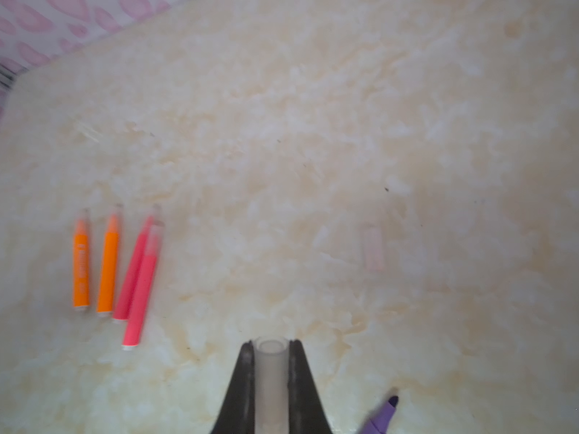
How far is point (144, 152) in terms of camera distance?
34.3 cm

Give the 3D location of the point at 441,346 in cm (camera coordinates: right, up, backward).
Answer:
(12.0, -9.7, -20.5)

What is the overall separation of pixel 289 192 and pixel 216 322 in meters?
0.152

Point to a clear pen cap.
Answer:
[271, 375]

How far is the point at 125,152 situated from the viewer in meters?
0.353

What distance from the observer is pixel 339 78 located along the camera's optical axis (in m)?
0.297

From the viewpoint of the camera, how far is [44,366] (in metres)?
0.284

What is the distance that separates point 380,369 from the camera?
0.687 feet

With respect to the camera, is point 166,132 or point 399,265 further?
point 166,132

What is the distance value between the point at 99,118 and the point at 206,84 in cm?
21.1

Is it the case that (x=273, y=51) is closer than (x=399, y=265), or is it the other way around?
(x=399, y=265)

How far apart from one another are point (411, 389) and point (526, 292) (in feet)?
0.371

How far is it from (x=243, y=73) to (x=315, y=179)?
0.190 m

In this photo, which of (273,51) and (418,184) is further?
(273,51)

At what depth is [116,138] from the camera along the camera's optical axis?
1.205 ft

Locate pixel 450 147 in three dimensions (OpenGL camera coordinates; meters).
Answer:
(0.152, 0.061, -0.246)

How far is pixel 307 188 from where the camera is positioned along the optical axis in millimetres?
268

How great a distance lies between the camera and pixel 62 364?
11.00 inches
